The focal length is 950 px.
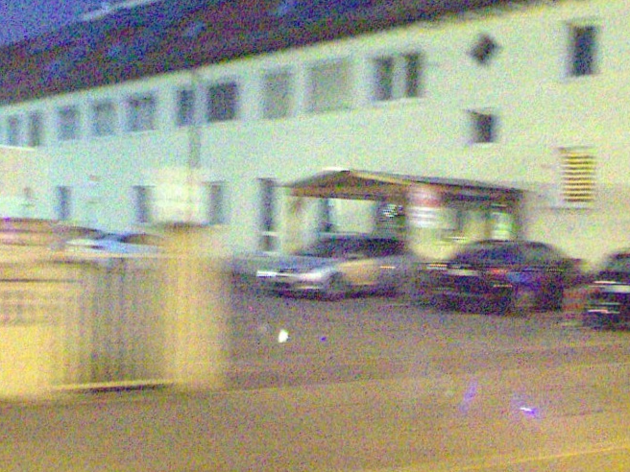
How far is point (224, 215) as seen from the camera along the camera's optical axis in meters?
33.7

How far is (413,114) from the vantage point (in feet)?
90.6

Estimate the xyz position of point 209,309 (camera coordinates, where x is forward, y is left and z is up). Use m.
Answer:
(8.93, 1.01, -0.67)

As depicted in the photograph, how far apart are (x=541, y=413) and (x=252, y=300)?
11.6 meters

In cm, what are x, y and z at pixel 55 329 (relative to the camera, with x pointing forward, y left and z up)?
(792, 225, -77)

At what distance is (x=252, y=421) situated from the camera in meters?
7.86

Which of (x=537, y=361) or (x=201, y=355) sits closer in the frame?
(x=201, y=355)

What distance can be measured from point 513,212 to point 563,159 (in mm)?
1681

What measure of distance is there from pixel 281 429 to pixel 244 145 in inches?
996

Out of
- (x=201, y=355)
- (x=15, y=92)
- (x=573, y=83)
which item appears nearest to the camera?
(x=201, y=355)

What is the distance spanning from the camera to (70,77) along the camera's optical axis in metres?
41.4

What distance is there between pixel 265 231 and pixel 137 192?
24.2 feet

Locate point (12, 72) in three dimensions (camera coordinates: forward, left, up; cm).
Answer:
(4856, 1601, 839)

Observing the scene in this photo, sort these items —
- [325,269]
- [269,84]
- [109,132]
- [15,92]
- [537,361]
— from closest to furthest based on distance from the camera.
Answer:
[537,361], [325,269], [269,84], [109,132], [15,92]

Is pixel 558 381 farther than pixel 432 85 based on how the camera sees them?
No

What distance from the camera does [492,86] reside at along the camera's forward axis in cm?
2587

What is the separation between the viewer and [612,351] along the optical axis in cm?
1398

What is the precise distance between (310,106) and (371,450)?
2377cm

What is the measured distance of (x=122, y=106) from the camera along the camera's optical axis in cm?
3766

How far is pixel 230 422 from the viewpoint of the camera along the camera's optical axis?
7749 millimetres

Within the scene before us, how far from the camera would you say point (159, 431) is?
7.28m

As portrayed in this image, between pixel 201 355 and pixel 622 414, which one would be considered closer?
pixel 201 355

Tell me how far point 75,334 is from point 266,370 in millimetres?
2602
